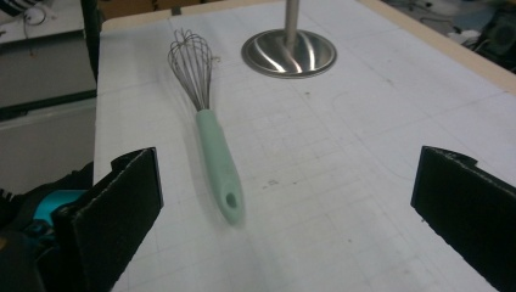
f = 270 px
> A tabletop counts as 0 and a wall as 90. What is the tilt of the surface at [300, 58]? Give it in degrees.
8
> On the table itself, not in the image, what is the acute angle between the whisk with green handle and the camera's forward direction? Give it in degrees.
14
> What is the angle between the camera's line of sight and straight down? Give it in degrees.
42
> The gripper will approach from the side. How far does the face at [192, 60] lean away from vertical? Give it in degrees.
90
